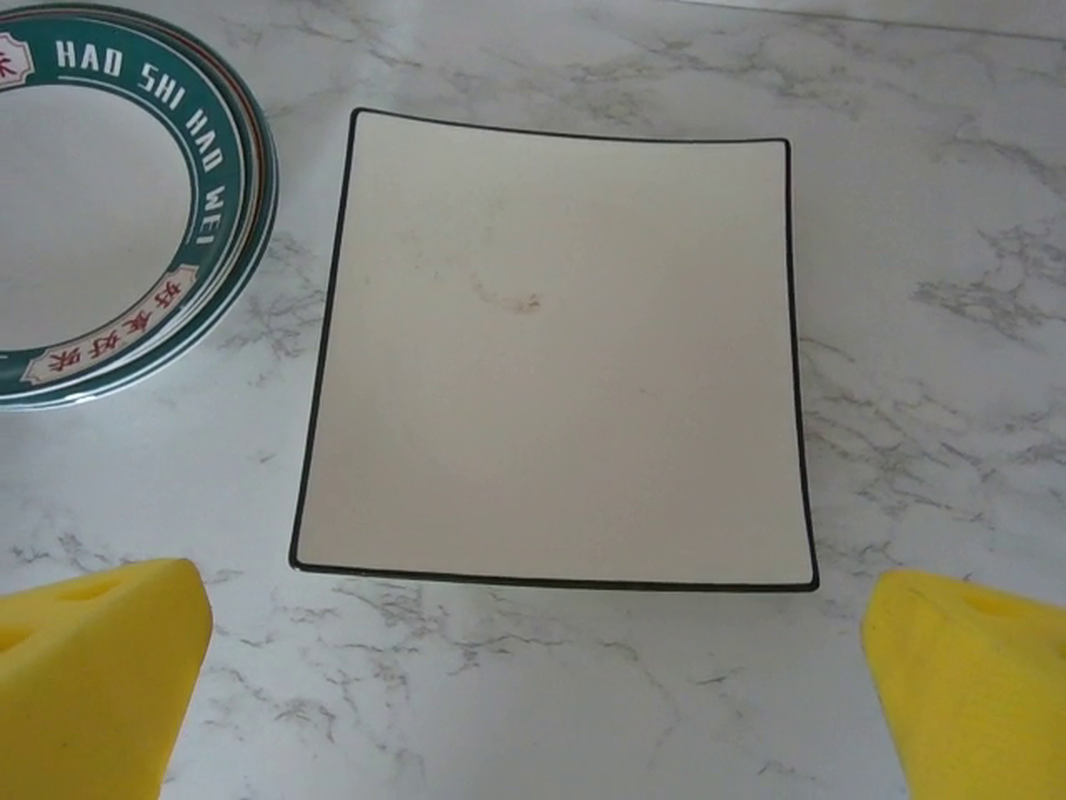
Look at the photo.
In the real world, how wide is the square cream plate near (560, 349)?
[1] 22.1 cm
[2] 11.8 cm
[1]
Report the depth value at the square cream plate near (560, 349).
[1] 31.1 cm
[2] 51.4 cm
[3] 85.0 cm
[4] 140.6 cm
[1]
